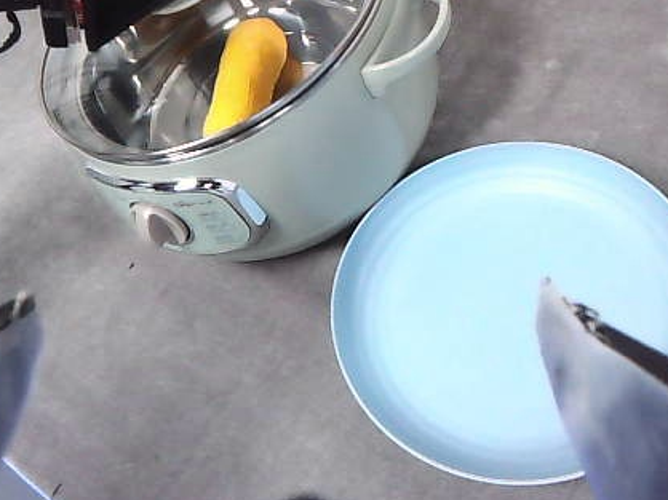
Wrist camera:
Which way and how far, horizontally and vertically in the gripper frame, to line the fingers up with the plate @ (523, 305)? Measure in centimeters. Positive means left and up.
-12.9, -14.4
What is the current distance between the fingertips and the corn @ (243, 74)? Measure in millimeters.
368
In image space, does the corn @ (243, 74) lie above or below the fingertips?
above
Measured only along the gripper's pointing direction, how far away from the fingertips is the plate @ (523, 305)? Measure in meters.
0.237
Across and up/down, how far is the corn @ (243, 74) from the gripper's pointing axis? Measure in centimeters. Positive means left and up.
3.4, -4.0
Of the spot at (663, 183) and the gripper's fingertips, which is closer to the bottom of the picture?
the gripper's fingertips
